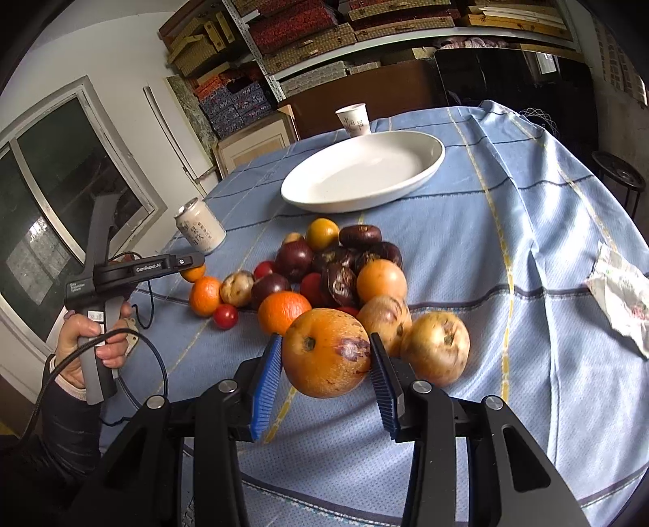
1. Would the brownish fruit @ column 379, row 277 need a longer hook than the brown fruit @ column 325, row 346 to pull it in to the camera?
yes
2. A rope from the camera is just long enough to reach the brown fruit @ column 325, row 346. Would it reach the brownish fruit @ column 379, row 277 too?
no
